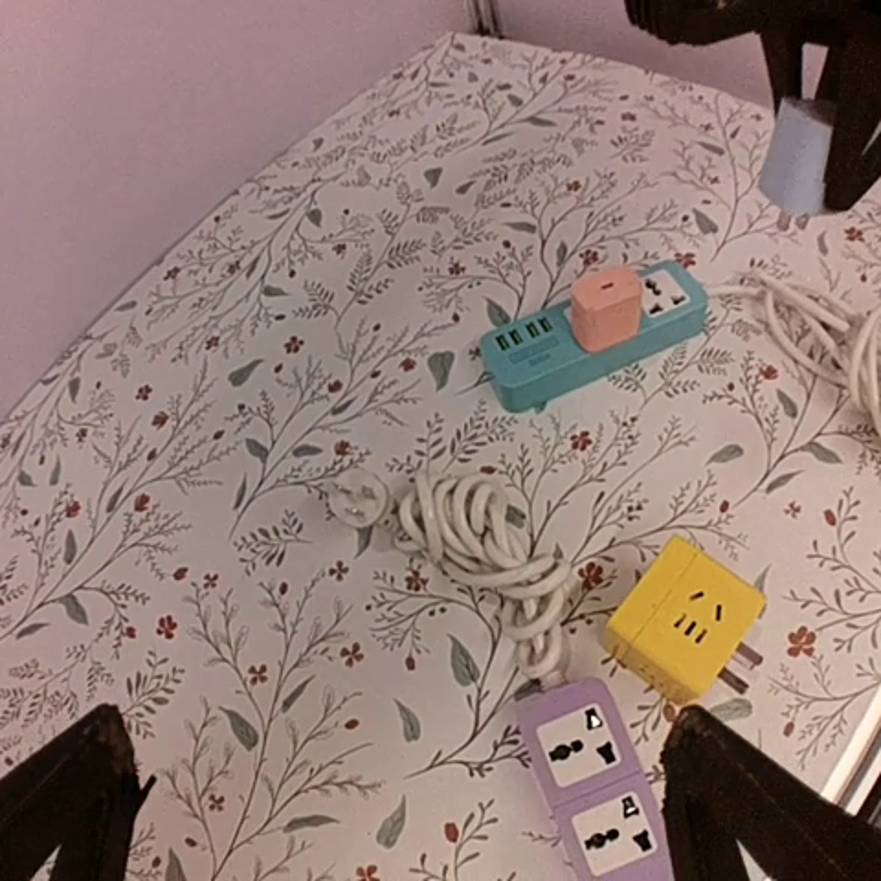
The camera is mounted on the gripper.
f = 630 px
If you counted objects on each side of the photo's vertical midline, which side's count, right or left, would leave out the pink plug?
Left.
Someone directly in front of the camera, looking back at it, wants to face the pink plug. Should they turn left or right?
Left.
Is the teal power strip inside a full-height crop that spans from the image's left edge to the gripper?
No.
